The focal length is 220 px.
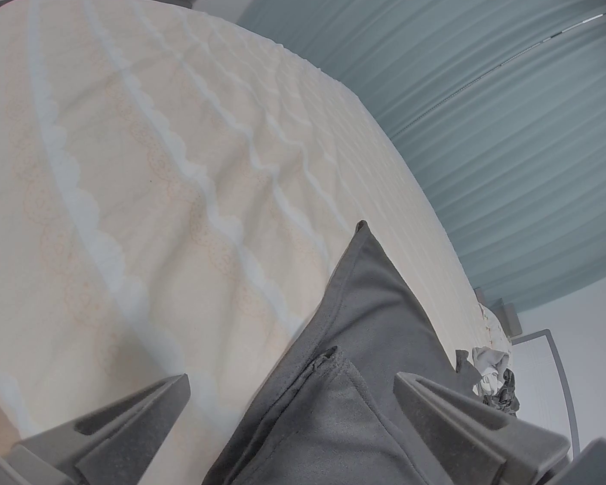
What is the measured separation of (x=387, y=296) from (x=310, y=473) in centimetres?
20.7

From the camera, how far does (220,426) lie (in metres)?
0.09

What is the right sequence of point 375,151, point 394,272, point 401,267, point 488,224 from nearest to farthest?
point 394,272 < point 401,267 < point 375,151 < point 488,224

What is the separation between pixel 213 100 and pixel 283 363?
24.8 cm

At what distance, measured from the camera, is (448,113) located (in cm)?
119.1

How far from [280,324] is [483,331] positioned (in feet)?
4.40

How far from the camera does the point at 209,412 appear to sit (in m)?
0.09

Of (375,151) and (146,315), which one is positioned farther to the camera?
(375,151)

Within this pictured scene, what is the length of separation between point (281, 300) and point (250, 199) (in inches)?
3.23

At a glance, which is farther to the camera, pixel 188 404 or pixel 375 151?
pixel 375 151

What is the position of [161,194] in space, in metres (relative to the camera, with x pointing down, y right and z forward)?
(-0.031, -0.085, 0.121)

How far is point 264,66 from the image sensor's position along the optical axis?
1.203 feet

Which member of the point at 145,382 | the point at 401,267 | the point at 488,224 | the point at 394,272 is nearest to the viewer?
the point at 145,382

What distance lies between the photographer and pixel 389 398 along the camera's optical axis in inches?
7.06

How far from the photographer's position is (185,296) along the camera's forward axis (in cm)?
10.6

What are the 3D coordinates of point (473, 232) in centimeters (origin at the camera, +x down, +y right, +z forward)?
(-10.1, 123.3, 140.9)

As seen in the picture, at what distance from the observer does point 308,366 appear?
0.432 feet

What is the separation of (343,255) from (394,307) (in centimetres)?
10.8

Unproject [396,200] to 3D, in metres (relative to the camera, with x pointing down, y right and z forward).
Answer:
(-0.106, 0.232, 0.536)

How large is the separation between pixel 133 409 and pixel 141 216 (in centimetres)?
9.7

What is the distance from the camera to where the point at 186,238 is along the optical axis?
0.12 meters

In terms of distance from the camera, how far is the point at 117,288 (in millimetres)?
83
